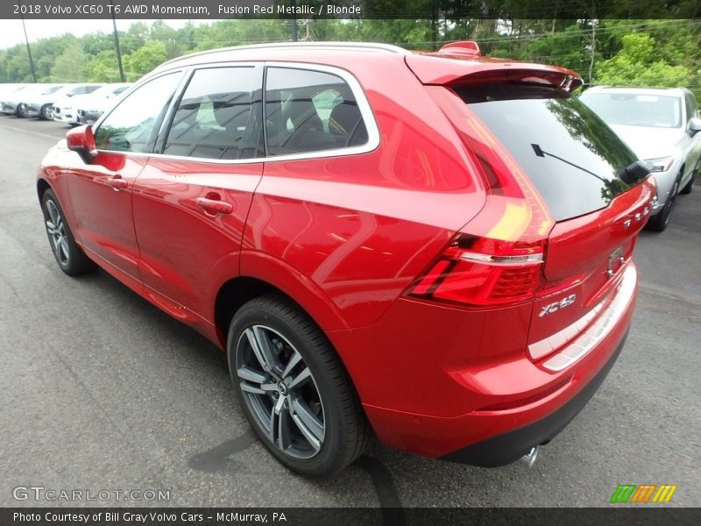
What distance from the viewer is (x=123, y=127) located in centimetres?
323

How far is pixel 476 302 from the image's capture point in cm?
147

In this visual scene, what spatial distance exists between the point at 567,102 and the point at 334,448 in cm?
180

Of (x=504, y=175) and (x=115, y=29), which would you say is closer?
(x=504, y=175)

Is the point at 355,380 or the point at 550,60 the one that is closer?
the point at 355,380

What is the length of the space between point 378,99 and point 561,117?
0.82 m

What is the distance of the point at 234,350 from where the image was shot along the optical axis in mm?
2316

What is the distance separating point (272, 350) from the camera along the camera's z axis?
2158 mm

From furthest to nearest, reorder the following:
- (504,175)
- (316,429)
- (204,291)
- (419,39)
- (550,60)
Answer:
(419,39)
(550,60)
(204,291)
(316,429)
(504,175)

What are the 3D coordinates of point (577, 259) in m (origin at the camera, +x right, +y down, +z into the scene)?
(0.75, -0.01, 1.61)

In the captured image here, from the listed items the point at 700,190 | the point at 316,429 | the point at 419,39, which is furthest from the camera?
the point at 419,39

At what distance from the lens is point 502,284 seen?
57.6 inches

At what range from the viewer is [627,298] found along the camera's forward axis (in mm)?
2219

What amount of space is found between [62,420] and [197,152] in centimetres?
152

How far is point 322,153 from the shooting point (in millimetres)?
1891

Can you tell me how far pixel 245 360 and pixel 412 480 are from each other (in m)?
0.93

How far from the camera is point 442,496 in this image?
2.06 m

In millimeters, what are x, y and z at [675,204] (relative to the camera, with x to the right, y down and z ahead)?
(4782, -858, 7172)

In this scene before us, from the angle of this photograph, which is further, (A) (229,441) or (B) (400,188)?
(A) (229,441)

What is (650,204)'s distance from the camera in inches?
84.9

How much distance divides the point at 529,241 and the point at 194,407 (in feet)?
6.43

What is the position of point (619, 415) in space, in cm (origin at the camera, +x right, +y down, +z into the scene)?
(142, 80, 256)

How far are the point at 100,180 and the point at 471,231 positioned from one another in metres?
2.68
